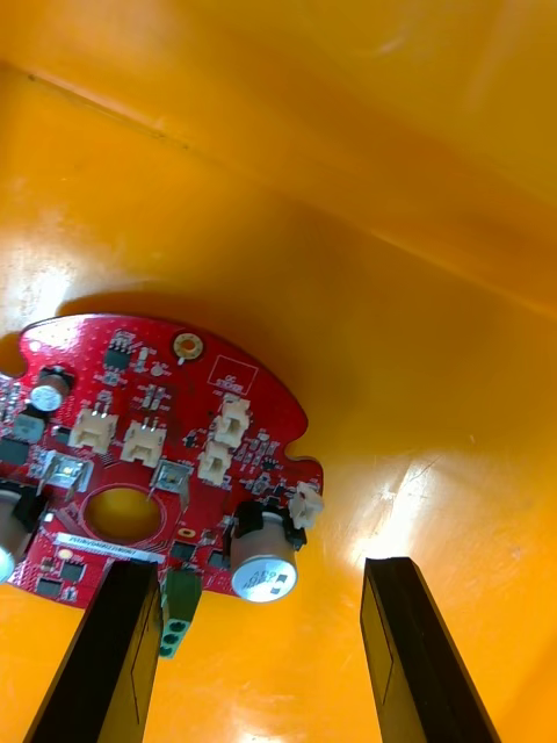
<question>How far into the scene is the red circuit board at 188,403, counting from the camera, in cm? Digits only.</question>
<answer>10.1</answer>
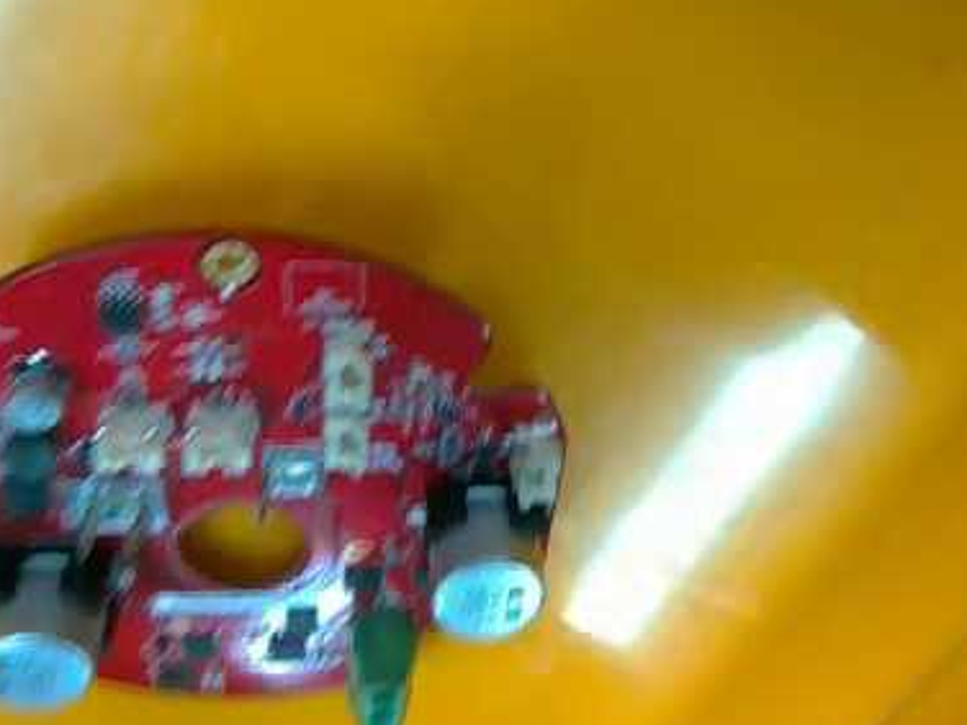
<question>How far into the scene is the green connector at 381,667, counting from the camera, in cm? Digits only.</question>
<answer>15.3</answer>
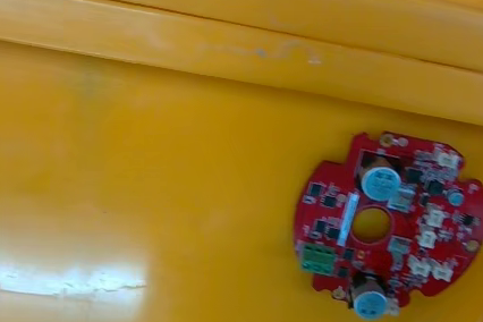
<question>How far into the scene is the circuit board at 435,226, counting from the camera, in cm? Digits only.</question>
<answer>20.7</answer>
